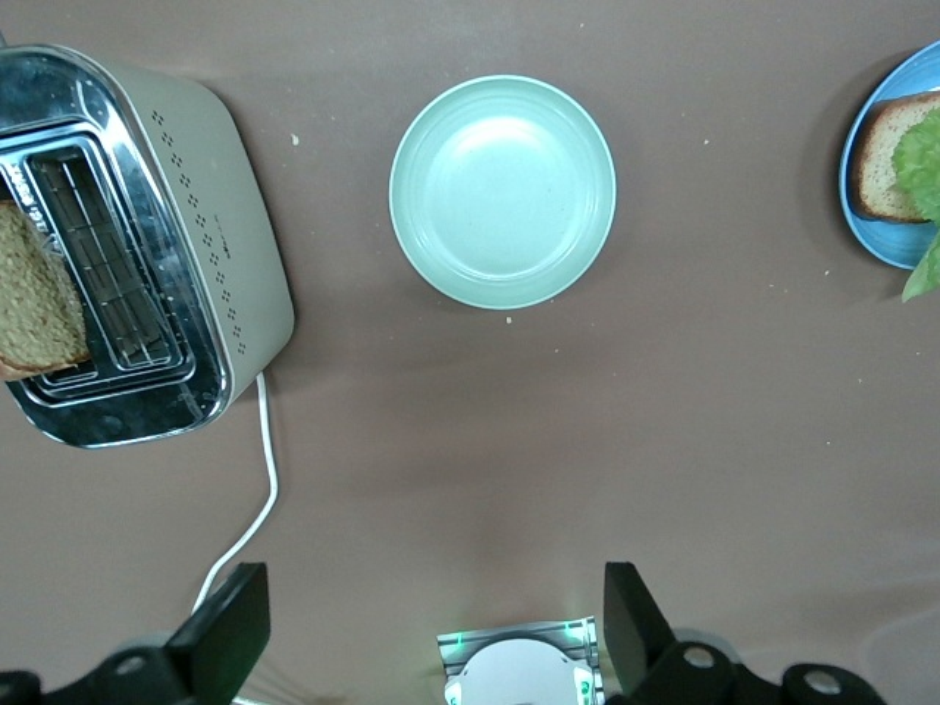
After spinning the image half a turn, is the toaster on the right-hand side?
yes
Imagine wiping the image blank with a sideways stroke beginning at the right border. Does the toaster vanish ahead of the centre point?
no
